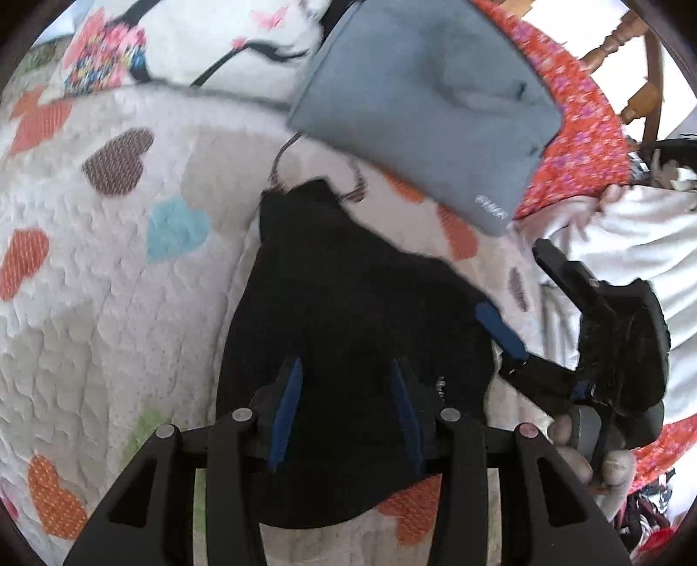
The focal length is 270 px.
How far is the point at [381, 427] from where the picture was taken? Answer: approximately 143mm
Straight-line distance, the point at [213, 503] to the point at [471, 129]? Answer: approximately 406mm
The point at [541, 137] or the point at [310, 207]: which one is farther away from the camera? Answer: the point at [541, 137]
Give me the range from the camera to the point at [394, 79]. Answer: approximately 226mm
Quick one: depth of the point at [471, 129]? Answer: approximately 279mm
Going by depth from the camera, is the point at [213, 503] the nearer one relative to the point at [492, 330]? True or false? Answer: true
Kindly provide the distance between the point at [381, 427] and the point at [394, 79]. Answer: approximately 331mm
